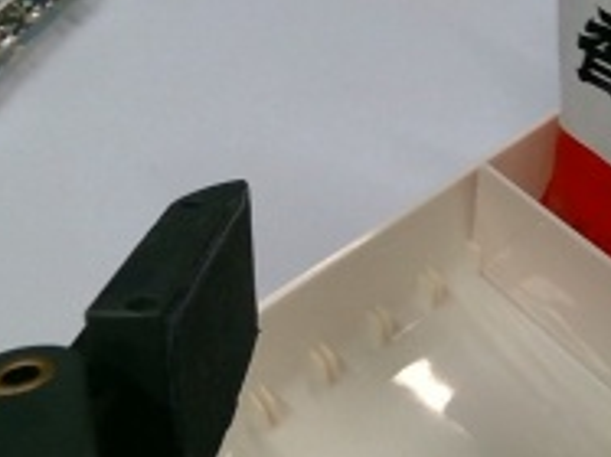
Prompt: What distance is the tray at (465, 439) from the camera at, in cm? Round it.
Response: 24 centimetres

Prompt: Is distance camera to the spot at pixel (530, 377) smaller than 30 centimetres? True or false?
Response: true

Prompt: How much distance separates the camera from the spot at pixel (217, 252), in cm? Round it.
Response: 8 centimetres

